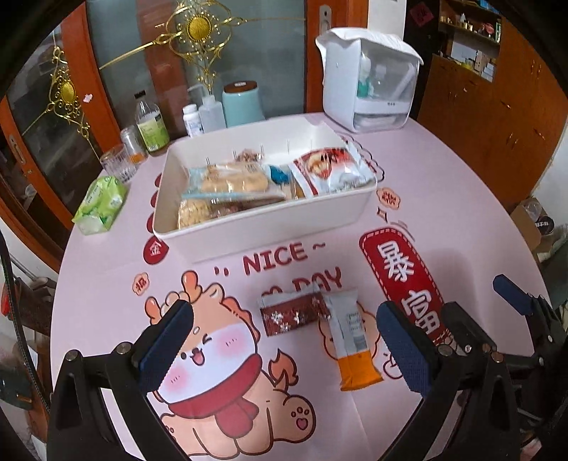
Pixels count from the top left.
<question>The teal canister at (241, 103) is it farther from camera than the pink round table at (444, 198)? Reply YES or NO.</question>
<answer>YES</answer>
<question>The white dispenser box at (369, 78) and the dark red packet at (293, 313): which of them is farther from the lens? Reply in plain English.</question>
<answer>The white dispenser box is further.</answer>
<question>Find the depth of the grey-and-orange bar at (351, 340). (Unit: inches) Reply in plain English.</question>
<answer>It's 8.9 in away.</answer>
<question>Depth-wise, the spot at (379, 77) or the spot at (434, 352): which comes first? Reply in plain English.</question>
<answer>Closer: the spot at (434, 352)</answer>
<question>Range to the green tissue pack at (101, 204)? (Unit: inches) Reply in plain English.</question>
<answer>Looks like 14.1 in.</answer>
